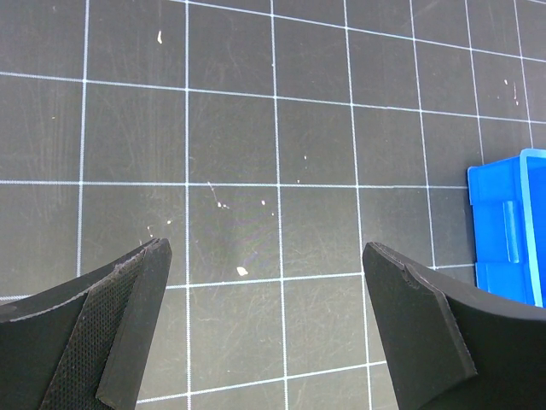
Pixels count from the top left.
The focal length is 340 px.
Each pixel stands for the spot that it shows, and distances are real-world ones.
dist the point at <37, 216> to the point at <521, 122>?
Answer:
66.2 centimeters
What is the depth value of the point at <146, 288>?
Answer:
12.0 centimeters
How much distance separates the camera from the point at <101, 125>?
Answer:
34.3 centimeters
How far off is the point at <37, 216> from whoever took this picture?
Answer:
31.7 centimeters
